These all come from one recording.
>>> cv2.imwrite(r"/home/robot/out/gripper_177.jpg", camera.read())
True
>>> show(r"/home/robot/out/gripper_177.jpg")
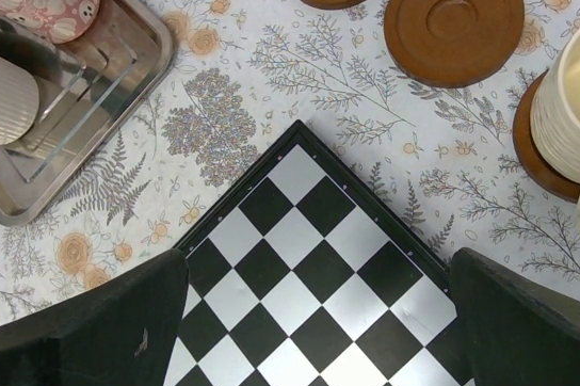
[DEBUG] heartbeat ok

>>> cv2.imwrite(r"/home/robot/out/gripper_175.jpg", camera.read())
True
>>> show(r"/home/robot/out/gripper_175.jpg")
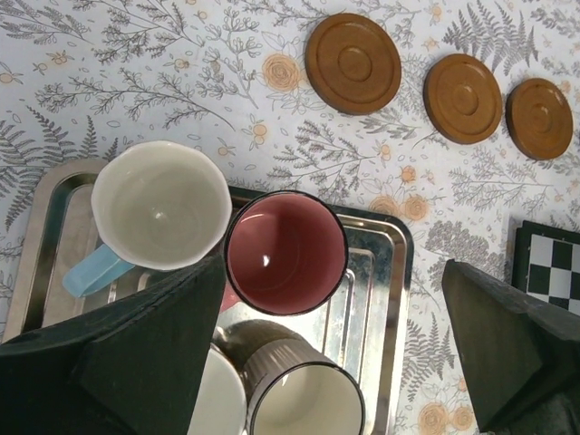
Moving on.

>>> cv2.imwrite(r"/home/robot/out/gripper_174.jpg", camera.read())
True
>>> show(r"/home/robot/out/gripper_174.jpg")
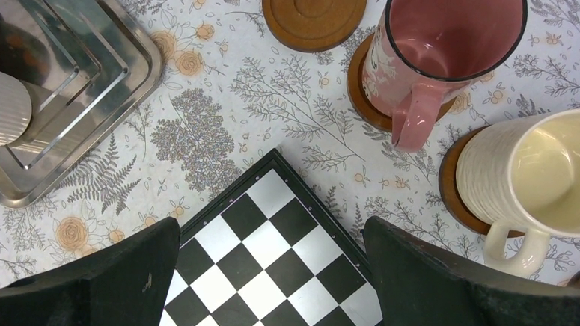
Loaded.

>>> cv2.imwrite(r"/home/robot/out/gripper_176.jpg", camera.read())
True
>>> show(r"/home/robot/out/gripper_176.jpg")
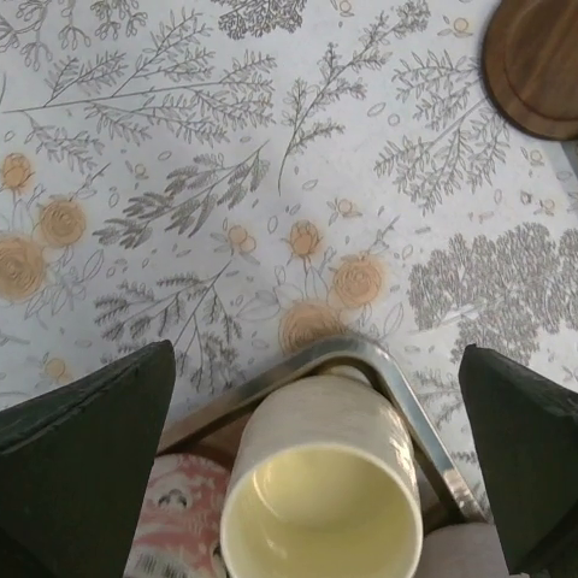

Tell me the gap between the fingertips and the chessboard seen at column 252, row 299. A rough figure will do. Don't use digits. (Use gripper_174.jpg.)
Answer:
Twenty centimetres.
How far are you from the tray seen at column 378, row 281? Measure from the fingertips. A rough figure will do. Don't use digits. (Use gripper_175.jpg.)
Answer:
Twenty-eight centimetres.
